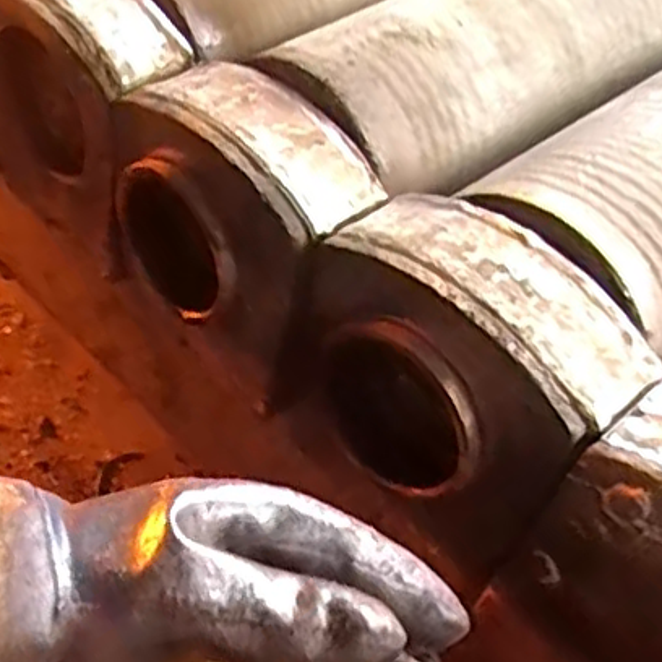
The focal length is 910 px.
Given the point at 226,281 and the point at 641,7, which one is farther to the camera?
the point at 641,7

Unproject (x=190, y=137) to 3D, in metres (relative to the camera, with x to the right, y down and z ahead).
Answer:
(-0.080, -0.107, 0.503)

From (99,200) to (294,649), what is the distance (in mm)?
400

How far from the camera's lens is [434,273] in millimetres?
440

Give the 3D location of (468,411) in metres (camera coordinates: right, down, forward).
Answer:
(0.061, 0.038, 0.435)

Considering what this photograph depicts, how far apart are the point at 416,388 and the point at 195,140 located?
180 mm

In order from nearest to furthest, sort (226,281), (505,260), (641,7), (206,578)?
(206,578)
(505,260)
(226,281)
(641,7)

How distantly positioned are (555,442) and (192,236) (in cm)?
21.8

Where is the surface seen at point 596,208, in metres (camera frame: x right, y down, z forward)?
(0.127, -0.059, 0.481)

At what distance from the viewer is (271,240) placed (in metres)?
0.480

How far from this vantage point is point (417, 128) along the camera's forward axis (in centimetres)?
54.7

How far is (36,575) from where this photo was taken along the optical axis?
0.281 meters

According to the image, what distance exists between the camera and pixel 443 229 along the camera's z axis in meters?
0.474

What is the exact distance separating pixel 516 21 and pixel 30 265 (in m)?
0.533

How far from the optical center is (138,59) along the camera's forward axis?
54.5cm

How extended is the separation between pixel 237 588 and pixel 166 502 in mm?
43

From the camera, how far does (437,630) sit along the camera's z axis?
362 mm

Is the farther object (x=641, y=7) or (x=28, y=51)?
(x=641, y=7)

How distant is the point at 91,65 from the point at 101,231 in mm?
126

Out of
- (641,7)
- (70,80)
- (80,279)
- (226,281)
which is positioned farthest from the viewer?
(80,279)

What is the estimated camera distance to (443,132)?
560 millimetres

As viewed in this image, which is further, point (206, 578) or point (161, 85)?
point (161, 85)

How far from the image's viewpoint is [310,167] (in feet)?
1.623
